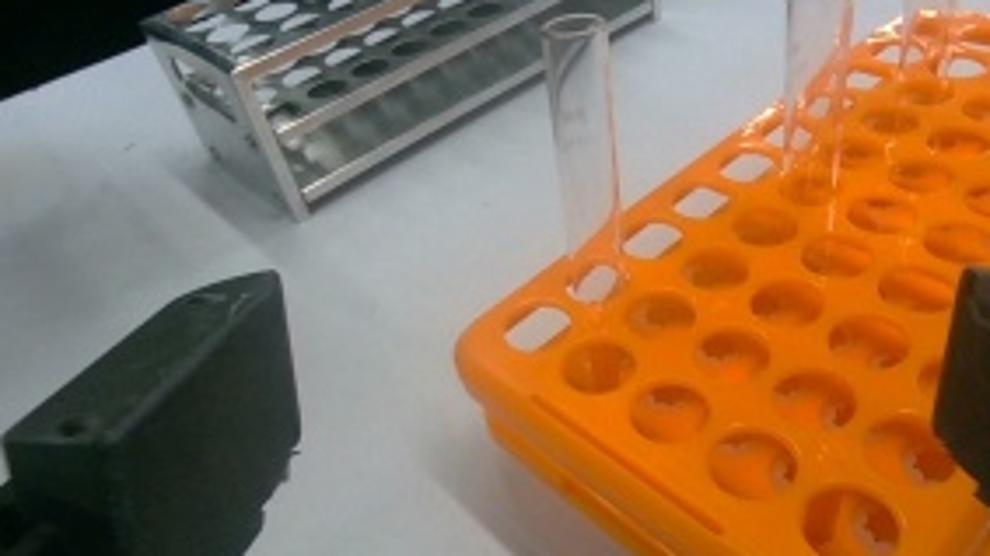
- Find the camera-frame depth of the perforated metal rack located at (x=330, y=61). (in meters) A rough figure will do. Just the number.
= 0.34
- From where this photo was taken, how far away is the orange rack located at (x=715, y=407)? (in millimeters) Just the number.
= 169
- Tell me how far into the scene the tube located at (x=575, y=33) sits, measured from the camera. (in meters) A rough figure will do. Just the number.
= 0.17
